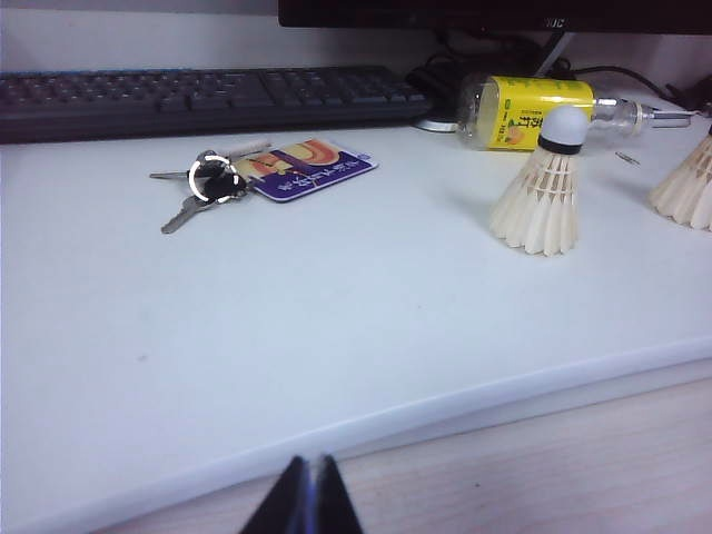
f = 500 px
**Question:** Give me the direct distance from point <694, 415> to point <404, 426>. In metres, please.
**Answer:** roughly 0.199 metres

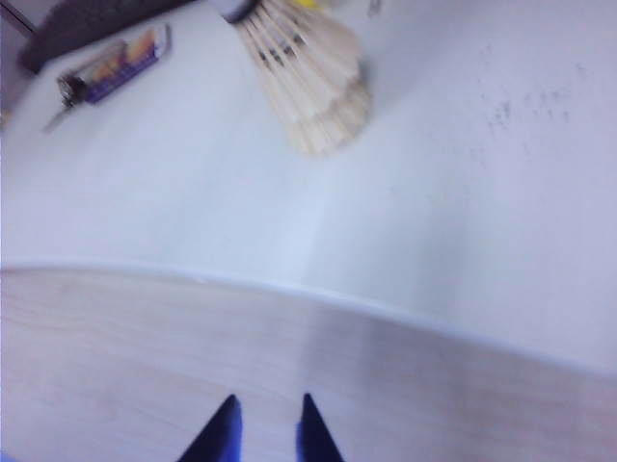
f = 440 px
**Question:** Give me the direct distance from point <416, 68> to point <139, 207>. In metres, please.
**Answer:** roughly 0.228 metres

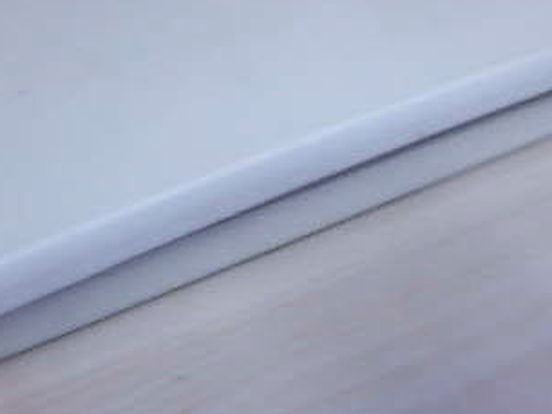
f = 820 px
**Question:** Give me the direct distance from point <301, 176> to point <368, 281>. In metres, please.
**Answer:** roughly 0.053 metres

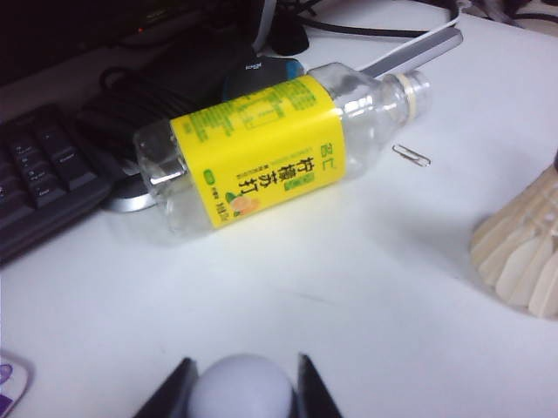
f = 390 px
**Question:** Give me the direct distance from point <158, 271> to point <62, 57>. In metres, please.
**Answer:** roughly 0.135 metres

